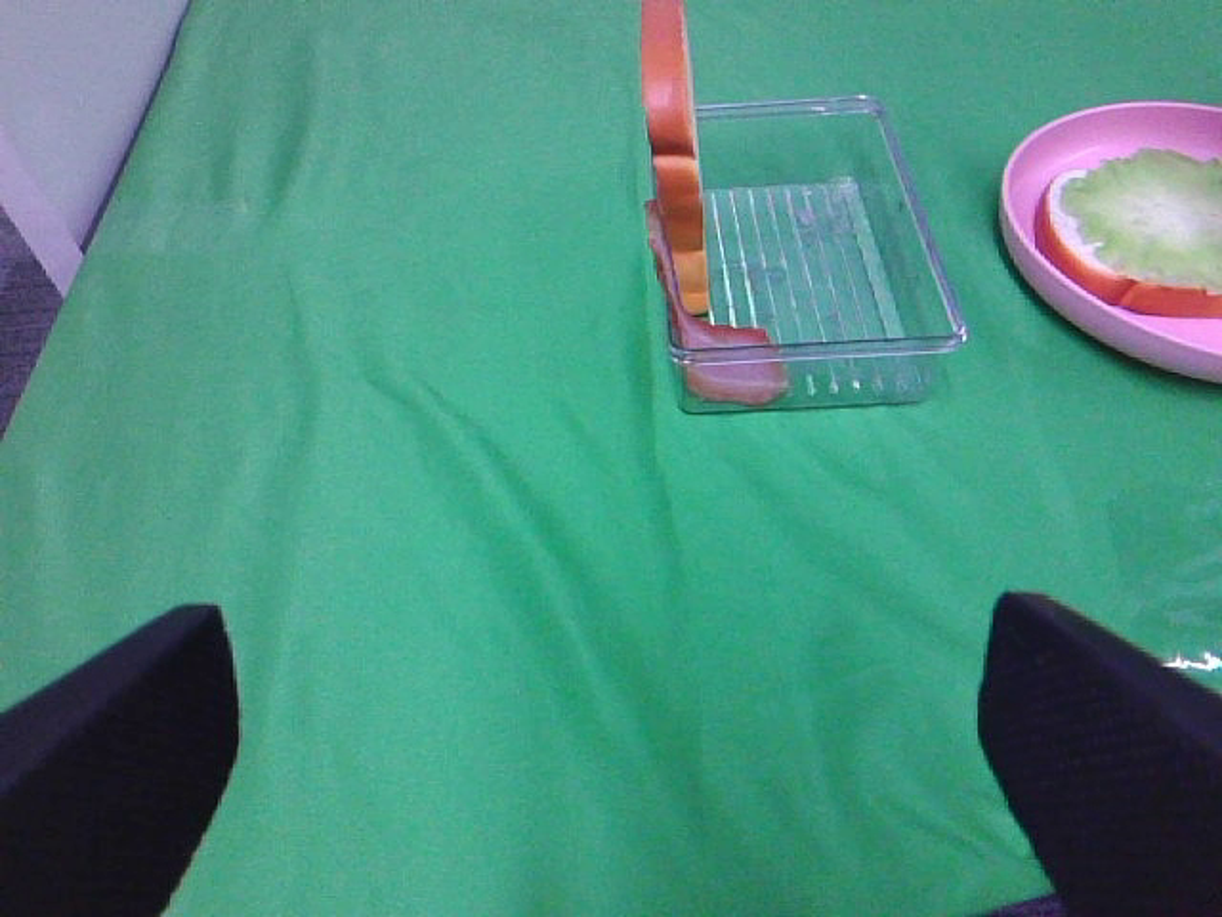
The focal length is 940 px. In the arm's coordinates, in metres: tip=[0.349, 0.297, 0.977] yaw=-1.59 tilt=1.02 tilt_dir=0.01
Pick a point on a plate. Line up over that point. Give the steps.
Plate: at (1033, 258)
Spot straight below the gripper: below the image
Offset right in the image ≈ 0.211 m
Offset up in the image ≈ 0.307 m
Image right, in the arm's axes = (cos(yaw), sin(yaw)) = (cos(-1.59), sin(-1.59)) = (-0.019, -1.000)
Image up, in the arm's axes = (-sin(yaw), cos(yaw)) = (1.000, -0.019)
Move = offset right × image right + offset up × image up = 0.211 × (-0.019, -1.000) + 0.307 × (1.000, -0.019) = (0.303, -0.217) m
Goal = tip + move = (0.349, 0.297) + (0.303, -0.217) = (0.652, 0.080) m
Distance to move = √(0.303² + (-0.217)²) = 0.373 m
Lined up before moving (within 0.02 m)? 0.373 ≥ 0.02, so no
